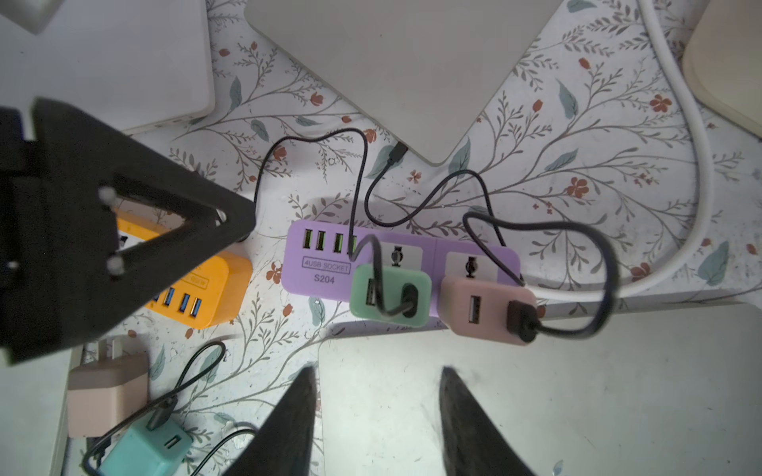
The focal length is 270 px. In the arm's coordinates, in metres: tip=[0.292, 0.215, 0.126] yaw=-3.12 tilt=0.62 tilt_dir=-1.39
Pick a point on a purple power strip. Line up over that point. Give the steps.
Purple power strip: pixel (318, 271)
Going straight down, the gripper lands at: (394, 329)
Offset right in the image ≈ -0.051 m
Offset up in the image ≈ 0.038 m
Image right, in the arm's axes = (cos(yaw), sin(yaw)) = (cos(-3.12), sin(-3.12)) = (-1.000, -0.022)
Image up, in the arm's axes = (-sin(yaw), cos(yaw)) = (0.022, -1.000)
Move = offset right × image right + offset up × image up = -0.051 × (-1.000, -0.022) + 0.038 × (0.022, -1.000) = (0.052, -0.037) m
Goal = tip + move = (0.292, 0.215) + (0.052, -0.037) = (0.344, 0.178) m
Distance to move = √(0.052² + (-0.037)²) = 0.064 m
Lined up to begin with (within 0.02 m)? 0.064 ≥ 0.02, so no
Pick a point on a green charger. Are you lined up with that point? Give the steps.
Green charger: pixel (408, 283)
Going straight down, the gripper lands at: (394, 329)
Offset right in the image ≈ 0.011 m
Offset up in the image ≈ 0.033 m
Image right, in the arm's axes = (cos(yaw), sin(yaw)) = (cos(-3.12), sin(-3.12)) = (-1.000, -0.022)
Image up, in the arm's axes = (-sin(yaw), cos(yaw)) = (0.022, -1.000)
Move = offset right × image right + offset up × image up = 0.011 × (-1.000, -0.022) + 0.033 × (0.022, -1.000) = (-0.010, -0.033) m
Goal = tip + move = (0.292, 0.215) + (-0.010, -0.033) = (0.282, 0.182) m
Distance to move = √((-0.010)² + (-0.033)²) = 0.034 m
Lined up (within 0.02 m)? 0.034 ≥ 0.02, so no
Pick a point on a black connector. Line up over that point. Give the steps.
Black connector: pixel (522, 323)
Going straight down, the gripper lands at: (394, 329)
Offset right in the image ≈ 0.059 m
Offset up in the image ≈ 0.018 m
Image right, in the arm's axes = (cos(yaw), sin(yaw)) = (cos(-3.12), sin(-3.12)) = (-1.000, -0.022)
Image up, in the arm's axes = (-sin(yaw), cos(yaw)) = (0.022, -1.000)
Move = offset right × image right + offset up × image up = 0.059 × (-1.000, -0.022) + 0.018 × (0.022, -1.000) = (-0.059, -0.019) m
Goal = tip + move = (0.292, 0.215) + (-0.059, -0.019) = (0.233, 0.196) m
Distance to move = √((-0.059)² + (-0.019)²) = 0.062 m
Lined up to begin with (within 0.02 m)? 0.062 ≥ 0.02, so no
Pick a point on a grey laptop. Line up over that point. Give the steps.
Grey laptop: pixel (419, 60)
Going straight down, the gripper lands at: (394, 329)
Offset right in the image ≈ 0.020 m
Offset up in the image ≈ 0.196 m
Image right, in the arm's axes = (cos(yaw), sin(yaw)) = (cos(-3.12), sin(-3.12)) = (-1.000, -0.022)
Image up, in the arm's axes = (-sin(yaw), cos(yaw)) = (0.022, -1.000)
Move = offset right × image right + offset up × image up = 0.020 × (-1.000, -0.022) + 0.196 × (0.022, -1.000) = (-0.016, -0.196) m
Goal = tip + move = (0.292, 0.215) + (-0.016, -0.196) = (0.276, 0.019) m
Distance to move = √((-0.016)² + (-0.196)²) = 0.197 m
Lined up to begin with (within 0.02 m)? 0.197 ≥ 0.02, so no
